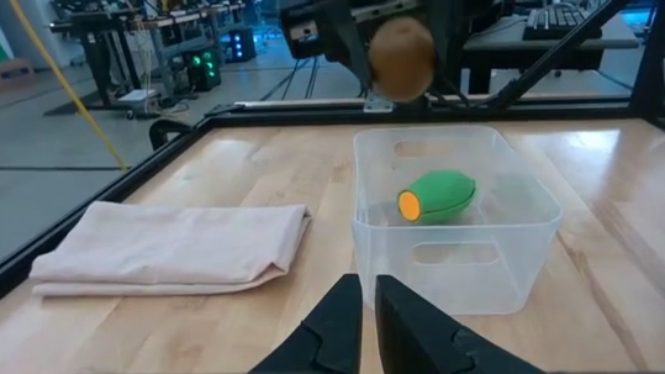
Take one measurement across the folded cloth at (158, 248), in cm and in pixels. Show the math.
Physical size ≈ 22.4 cm
Edge pixels: (56, 248), (297, 248)
Size in the image = 297 - 56 = 241 px
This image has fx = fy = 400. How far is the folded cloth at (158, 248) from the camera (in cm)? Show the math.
Depth = focal length × physical size / size in the image = 400 × 22.4 / 241 = 37.2 cm
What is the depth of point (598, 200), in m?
0.41
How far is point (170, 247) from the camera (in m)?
0.37
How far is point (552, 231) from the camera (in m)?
0.24
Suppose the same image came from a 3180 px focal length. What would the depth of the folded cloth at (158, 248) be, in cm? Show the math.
Depth = focal length × physical size / size in the image = 3180 × 22.4 / 241 = 295.6 cm
